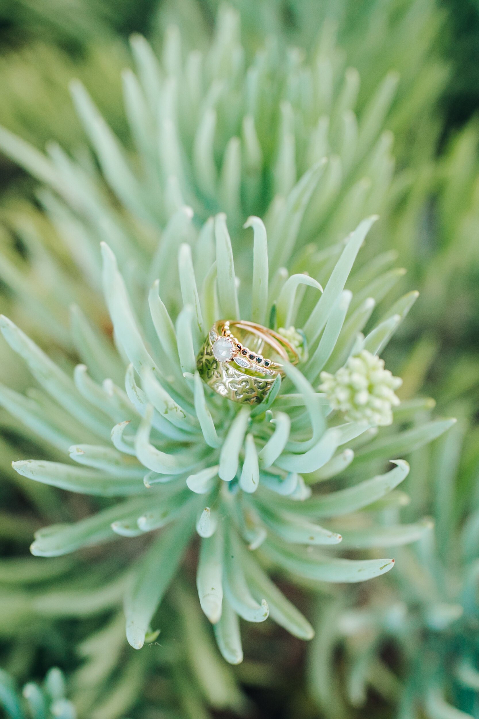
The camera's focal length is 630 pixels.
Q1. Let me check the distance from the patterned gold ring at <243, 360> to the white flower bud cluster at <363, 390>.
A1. Best guess: 1.4 in.

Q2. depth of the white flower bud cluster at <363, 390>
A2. That's 4.4 in.

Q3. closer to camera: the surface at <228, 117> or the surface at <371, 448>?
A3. The surface at <371, 448>, by the look of it.

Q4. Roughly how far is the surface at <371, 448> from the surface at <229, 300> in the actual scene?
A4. About 2.0 in, straight-line.

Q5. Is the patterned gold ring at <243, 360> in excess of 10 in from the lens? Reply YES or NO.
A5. NO.

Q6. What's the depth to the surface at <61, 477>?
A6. Maybe 5.4 in.

